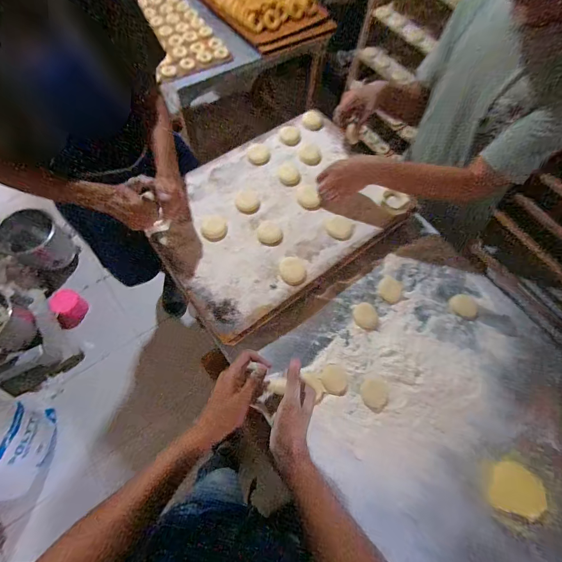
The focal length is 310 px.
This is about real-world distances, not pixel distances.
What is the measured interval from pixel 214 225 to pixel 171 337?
3.409ft

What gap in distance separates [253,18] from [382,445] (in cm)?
172.1

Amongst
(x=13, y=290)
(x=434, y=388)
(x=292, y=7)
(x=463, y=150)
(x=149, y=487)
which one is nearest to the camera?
(x=149, y=487)

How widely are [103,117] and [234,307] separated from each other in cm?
61.9

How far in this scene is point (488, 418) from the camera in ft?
2.135

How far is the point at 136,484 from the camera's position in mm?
412

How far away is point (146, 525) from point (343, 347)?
472 millimetres

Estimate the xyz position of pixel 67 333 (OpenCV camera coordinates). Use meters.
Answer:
(-1.095, 0.267, 1.570)

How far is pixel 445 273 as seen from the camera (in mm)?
794

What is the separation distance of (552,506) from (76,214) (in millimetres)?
1268

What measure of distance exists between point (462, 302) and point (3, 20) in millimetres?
1107

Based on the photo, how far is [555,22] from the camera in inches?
21.26

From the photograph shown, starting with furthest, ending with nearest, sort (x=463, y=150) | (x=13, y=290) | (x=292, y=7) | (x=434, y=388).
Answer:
1. (x=13, y=290)
2. (x=292, y=7)
3. (x=463, y=150)
4. (x=434, y=388)

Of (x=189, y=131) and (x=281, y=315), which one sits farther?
(x=189, y=131)

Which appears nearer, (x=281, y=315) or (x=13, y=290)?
(x=281, y=315)

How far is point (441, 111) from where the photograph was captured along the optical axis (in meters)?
0.805

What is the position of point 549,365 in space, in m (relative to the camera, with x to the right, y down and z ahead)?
(0.602, 0.189, 0.686)

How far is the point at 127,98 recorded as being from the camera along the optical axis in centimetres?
80.3

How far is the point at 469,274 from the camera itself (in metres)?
0.785

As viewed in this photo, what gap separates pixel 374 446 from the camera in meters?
0.622

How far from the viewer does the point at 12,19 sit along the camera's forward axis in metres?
0.566

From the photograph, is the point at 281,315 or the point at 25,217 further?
the point at 25,217

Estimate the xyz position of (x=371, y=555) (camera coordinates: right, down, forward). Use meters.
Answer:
(0.115, 0.351, 0.391)
